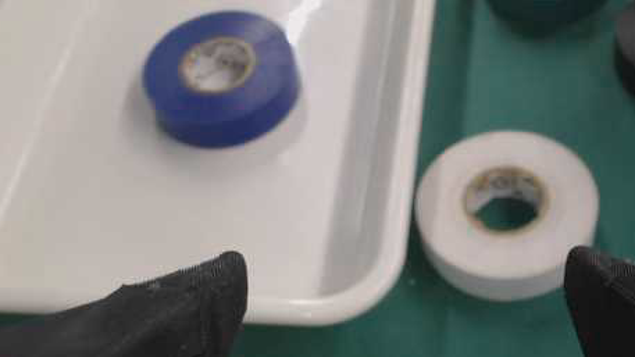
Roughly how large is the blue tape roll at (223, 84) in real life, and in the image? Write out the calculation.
Real span ≈ 7.0 cm
Opposite edges: (155, 106), (292, 51)
Apparent span = √((292 − 155)² + (106 − 51)²) = 148 px
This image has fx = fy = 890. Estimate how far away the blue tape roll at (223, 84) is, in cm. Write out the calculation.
Depth = focal length × real span ÷ apparent span = 890 × 7.0 ÷ 148 = 42.1 cm
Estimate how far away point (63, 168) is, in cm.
43.1
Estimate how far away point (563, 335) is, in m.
0.355
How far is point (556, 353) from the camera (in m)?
0.351
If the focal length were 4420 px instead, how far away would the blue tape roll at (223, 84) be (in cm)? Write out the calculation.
Depth = focal length × real span ÷ apparent span = 4420 × 7.0 ÷ 148 = 209.1 cm
